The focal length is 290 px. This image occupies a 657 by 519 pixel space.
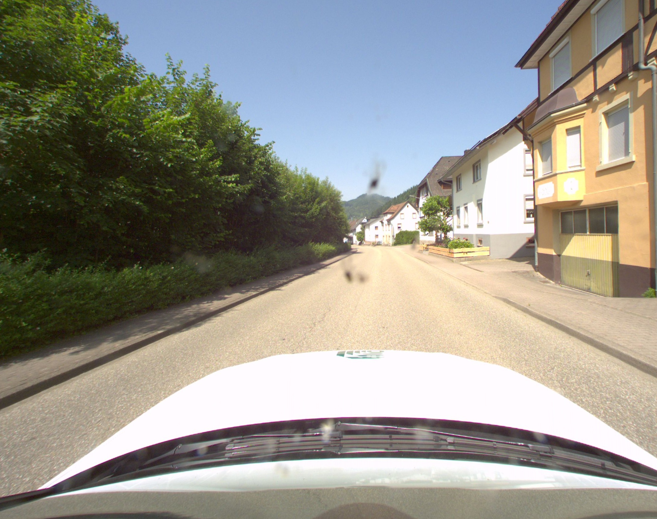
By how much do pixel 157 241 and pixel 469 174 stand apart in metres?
20.7

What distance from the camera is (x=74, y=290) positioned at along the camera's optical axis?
5.69 meters

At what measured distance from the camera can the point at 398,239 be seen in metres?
72.1

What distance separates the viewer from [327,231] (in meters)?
40.9

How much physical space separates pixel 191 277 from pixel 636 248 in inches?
482

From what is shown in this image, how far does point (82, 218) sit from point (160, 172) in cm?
223

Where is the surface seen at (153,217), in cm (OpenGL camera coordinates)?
(-512, 125, -912)

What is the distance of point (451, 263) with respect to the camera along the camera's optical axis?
1744 centimetres

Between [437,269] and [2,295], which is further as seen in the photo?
[437,269]

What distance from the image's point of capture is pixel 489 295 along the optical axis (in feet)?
25.8

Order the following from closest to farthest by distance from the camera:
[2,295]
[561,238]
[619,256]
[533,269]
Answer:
[2,295] → [619,256] → [561,238] → [533,269]

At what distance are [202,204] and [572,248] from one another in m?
13.6

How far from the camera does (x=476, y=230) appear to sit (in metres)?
20.5

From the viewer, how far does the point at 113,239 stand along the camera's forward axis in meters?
10.0

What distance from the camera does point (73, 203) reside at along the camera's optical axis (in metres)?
7.35

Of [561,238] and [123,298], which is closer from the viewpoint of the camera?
[123,298]

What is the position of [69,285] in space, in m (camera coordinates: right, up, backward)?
(-4.69, -0.44, -5.89)

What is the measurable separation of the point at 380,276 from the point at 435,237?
27.1 meters

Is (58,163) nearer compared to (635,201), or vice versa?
(58,163)

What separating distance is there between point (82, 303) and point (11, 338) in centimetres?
104

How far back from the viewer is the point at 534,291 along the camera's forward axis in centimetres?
772

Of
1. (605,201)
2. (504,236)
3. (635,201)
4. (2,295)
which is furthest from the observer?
(504,236)

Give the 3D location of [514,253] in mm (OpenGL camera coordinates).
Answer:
(11873, 358, -17461)
